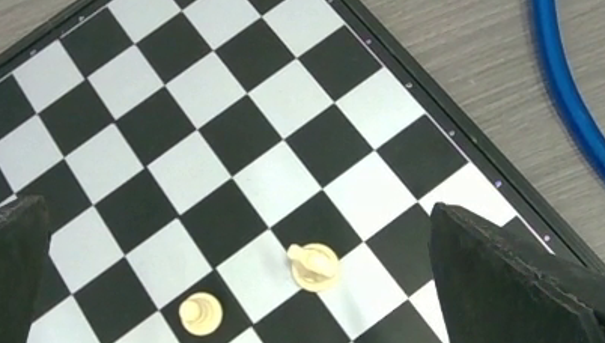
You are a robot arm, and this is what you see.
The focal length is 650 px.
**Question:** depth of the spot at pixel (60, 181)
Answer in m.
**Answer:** Approx. 0.367 metres.

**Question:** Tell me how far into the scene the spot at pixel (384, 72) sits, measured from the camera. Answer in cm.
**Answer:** Approx. 36.9 centimetres.

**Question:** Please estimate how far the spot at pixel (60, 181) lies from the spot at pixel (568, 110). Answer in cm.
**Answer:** Approx. 28.8 centimetres.

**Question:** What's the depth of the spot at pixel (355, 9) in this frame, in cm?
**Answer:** Approx. 38.1 centimetres.

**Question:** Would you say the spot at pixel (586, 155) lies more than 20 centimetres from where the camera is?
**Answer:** Yes.

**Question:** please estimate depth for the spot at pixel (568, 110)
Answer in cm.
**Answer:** Approx. 36.8 centimetres.

